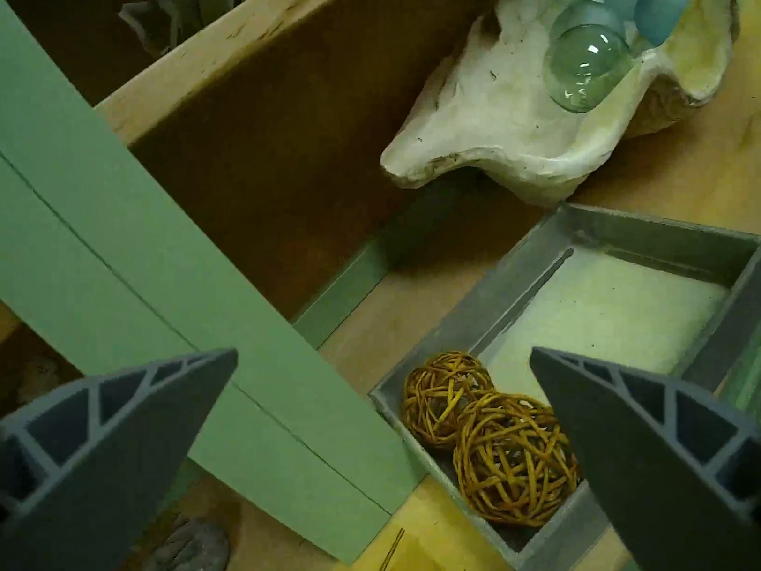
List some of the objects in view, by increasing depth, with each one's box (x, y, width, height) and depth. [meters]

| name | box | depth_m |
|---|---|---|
| brown wicker ball | [453, 392, 128, 135] | 0.251 |
| brown wicker ball | [403, 351, 91, 98] | 0.337 |
| glass ball | [544, 24, 90, 89] | 0.514 |

